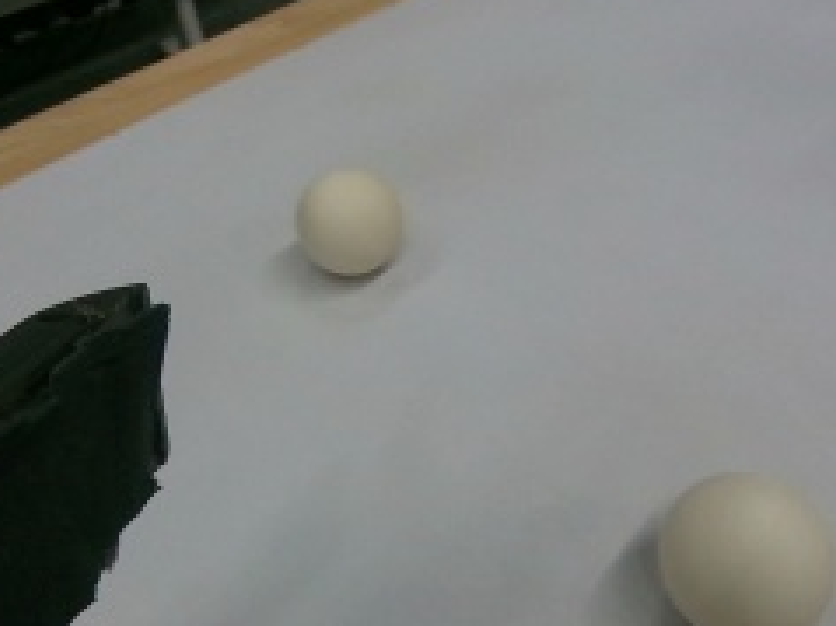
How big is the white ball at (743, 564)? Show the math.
Actual size ≈ 3.9 cm
Edge pixels: (689, 619), (807, 500)
Size in the image = √((807 - 689)² + (619 - 500)²) = 168 px
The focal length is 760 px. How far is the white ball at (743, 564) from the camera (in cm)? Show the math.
Depth = focal length · actual size / size in the image = 760 · 3.9 / 168 = 17.6 cm
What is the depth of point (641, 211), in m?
0.32
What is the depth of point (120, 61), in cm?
184.6
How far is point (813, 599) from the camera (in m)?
0.16
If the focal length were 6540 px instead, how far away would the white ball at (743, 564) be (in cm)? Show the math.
Depth = focal length · actual size / size in the image = 6540 · 3.9 / 168 = 151.8 cm
